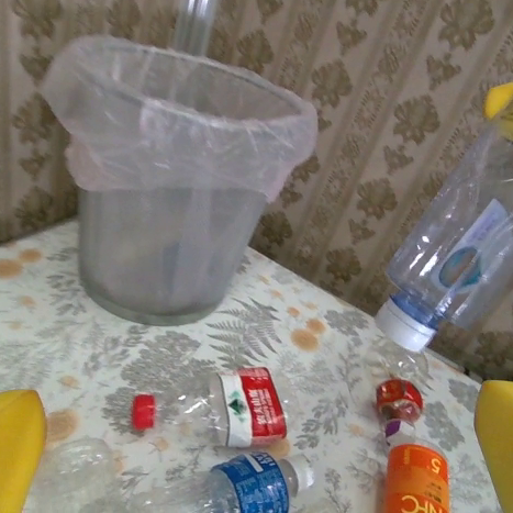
Q: A point one quarter of the way from the bottle seen at column 246, row 408 toward the red cap seen at column 143, row 403 lies on which side of the bottle seen at column 246, row 408, right or left?
A: Left
Q: Sweeping across the picture rightward, which of the bottle seen at column 246, row 408 or the red cap seen at column 143, row 403 gets touched first?
A: The red cap
